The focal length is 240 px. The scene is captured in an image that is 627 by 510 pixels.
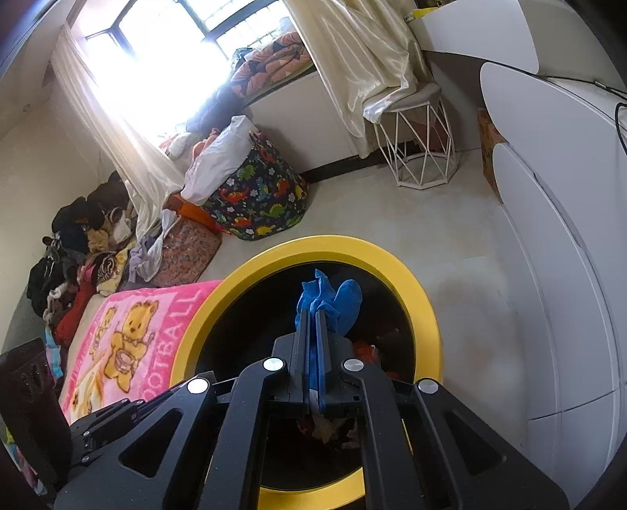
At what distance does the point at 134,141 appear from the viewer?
126.6 cm

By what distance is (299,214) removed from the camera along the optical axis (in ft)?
4.26

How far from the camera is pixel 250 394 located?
0.06 meters

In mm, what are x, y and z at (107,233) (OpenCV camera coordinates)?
(-1510, -175, 1285)

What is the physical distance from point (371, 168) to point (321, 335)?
1.37 m

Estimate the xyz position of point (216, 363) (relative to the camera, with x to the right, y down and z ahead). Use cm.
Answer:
(-11.7, 13.0, 25.7)

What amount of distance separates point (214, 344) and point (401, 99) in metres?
0.95

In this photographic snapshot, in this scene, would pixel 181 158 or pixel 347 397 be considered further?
pixel 181 158

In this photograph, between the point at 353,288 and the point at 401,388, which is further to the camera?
the point at 353,288

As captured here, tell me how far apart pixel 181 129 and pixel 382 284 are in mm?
2085

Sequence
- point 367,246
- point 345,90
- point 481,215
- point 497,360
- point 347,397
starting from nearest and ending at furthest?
point 347,397, point 367,246, point 497,360, point 481,215, point 345,90

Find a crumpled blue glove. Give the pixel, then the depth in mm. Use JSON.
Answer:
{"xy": [337, 302], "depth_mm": 143}

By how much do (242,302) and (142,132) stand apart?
5.809 feet

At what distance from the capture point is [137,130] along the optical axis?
1.21 meters

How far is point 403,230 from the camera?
0.91 m

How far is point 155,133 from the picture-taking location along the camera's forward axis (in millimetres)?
1520

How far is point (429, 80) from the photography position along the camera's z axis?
0.74m

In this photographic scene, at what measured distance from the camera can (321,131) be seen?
3.985 feet
